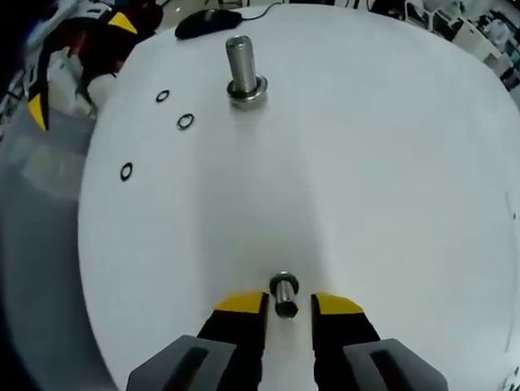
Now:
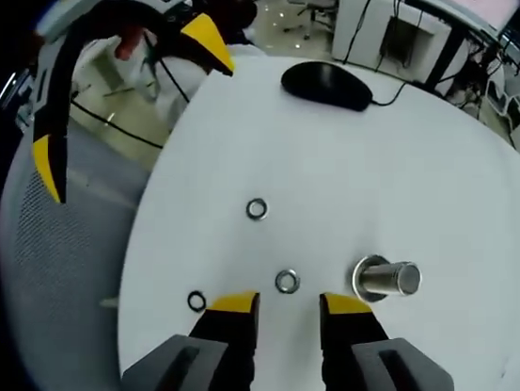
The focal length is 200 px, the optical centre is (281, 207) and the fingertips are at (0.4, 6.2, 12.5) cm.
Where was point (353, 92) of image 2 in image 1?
[227, 18]
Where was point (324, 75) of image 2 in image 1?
[207, 16]
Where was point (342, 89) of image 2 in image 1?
[221, 19]
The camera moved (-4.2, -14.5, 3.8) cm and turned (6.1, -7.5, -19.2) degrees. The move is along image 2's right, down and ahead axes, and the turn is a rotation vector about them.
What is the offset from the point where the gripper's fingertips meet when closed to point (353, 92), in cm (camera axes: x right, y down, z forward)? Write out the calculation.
Same point in image 1: (227, 18)
Lens distortion: too large to triangulate
Depth by eye ~ 19.3 cm
Right of the camera ~ 8.3 cm
Down from the camera ~ -13.2 cm
From the fingertips = (right, down, depth) - fingertips = (8.3, -13.2, 19.3) - (0.4, 6.2, 12.5) = (7.9, -19.4, 6.8) cm
Is that point where the fingertips would close? no
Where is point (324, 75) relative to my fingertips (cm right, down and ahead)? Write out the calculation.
Same point in image 1: (207, 16)
Lens distortion: too large to triangulate
Depth by eye ~ 19.0 cm
Right of the camera ~ 5.0 cm
Down from the camera ~ -15.1 cm
From the fingertips = (right, down, depth) - fingertips = (5.0, -15.1, 19.0) - (0.4, 6.2, 12.5) = (4.6, -21.3, 6.5) cm
Is that point where the fingertips would close? no
